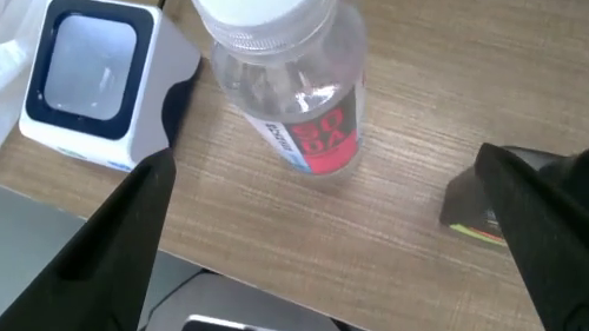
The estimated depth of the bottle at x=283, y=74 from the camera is twelve centimetres.
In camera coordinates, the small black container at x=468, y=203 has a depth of twenty-one centimetres.
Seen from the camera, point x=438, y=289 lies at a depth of twenty-six centimetres.
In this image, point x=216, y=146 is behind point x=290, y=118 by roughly seventeen centimetres.
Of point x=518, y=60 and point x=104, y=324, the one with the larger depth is point x=518, y=60.
